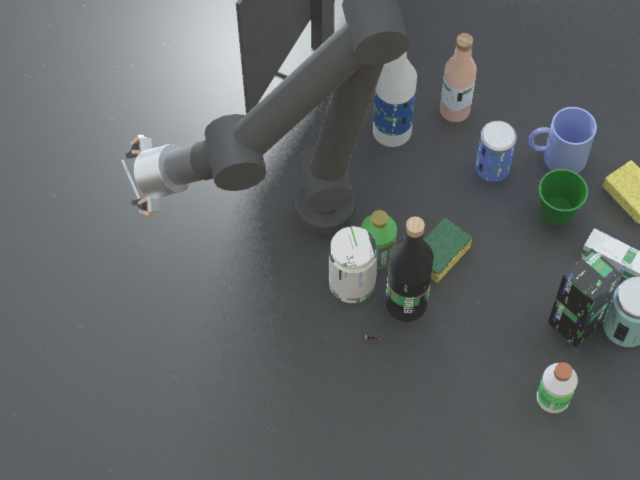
**Question:** Tell me the distance from the camera to the bottle at [409, 274].
[1] 0.27 metres
[2] 1.17 metres
[3] 0.56 metres
[4] 2.43 metres
**Answer:** [4] 2.43 metres

**Question:** Does the gap between the lens and the cup at [561, 196] exceed 4 metres?
[1] No
[2] Yes
**Answer:** [1] No

**Question:** What distance is the jar at [352, 264] from the camera at?
[1] 2.48 metres
[2] 3.67 metres
**Answer:** [1] 2.48 metres

**Question:** How far is the can at [495, 151] from where the picture was taken?
[1] 2.63 metres
[2] 1.75 metres
**Answer:** [1] 2.63 metres

